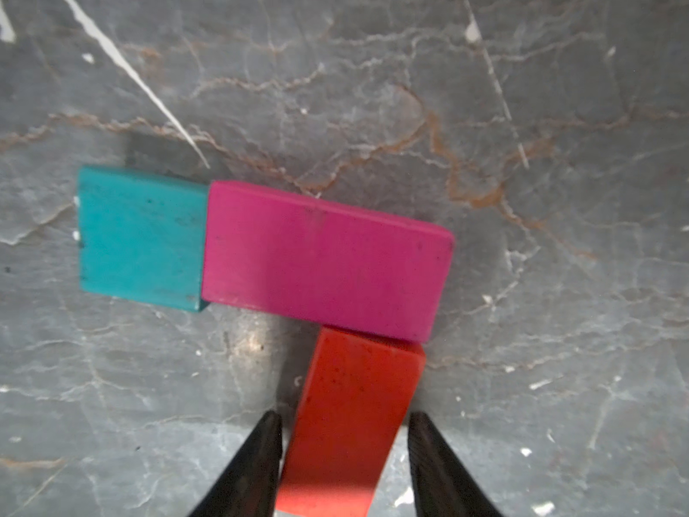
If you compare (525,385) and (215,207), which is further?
(525,385)

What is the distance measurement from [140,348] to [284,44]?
0.095 meters

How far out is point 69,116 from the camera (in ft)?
0.261

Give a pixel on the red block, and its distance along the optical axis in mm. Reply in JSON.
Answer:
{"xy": [353, 416], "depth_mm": 81}

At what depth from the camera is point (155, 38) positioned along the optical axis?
7.5cm

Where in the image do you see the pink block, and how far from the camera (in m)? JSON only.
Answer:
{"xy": [326, 255], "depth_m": 0.072}

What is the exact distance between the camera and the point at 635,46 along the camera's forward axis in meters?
0.073

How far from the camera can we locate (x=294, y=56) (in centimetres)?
7.5

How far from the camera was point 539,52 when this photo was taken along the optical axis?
74 mm

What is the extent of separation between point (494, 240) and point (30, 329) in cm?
14.7

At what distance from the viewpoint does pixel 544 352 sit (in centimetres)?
9.4

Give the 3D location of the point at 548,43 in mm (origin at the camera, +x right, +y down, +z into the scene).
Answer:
(53, -52, 73)

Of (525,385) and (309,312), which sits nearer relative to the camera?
(309,312)

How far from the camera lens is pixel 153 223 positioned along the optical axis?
0.234 ft

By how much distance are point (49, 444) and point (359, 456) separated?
0.111m

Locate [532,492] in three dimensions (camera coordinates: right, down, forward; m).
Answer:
(0.071, 0.082, 0.107)

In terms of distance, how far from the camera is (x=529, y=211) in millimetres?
83

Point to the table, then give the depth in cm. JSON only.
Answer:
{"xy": [577, 313], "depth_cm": 9.0}

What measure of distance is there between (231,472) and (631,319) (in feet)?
0.411

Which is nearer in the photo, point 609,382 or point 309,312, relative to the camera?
point 309,312
